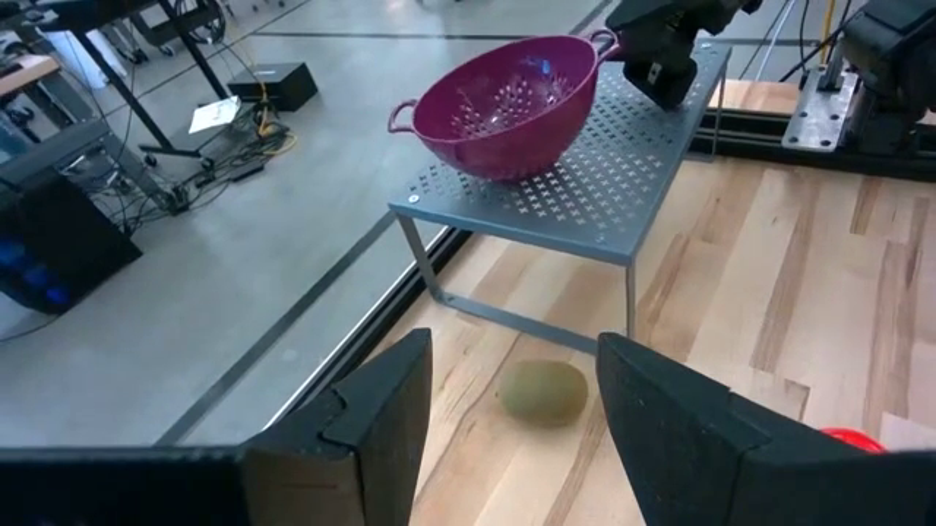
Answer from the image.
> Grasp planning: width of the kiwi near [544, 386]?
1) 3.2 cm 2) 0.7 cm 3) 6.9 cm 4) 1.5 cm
3
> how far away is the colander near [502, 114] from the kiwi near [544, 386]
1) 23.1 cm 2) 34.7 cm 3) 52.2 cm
1
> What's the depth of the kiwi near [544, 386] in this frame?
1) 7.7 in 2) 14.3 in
2
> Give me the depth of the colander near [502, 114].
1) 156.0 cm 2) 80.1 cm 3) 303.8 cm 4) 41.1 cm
4
